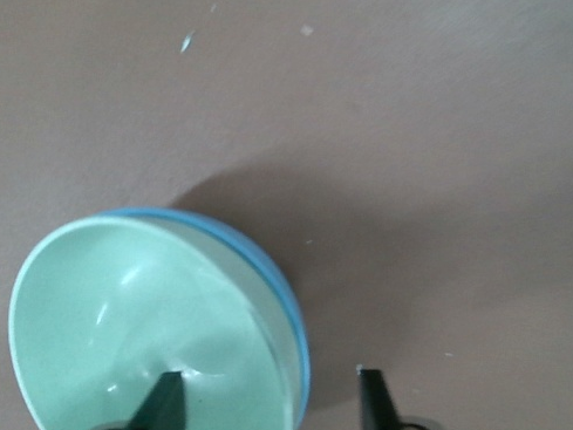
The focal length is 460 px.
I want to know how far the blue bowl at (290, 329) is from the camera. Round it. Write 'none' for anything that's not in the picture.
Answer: 18 cm
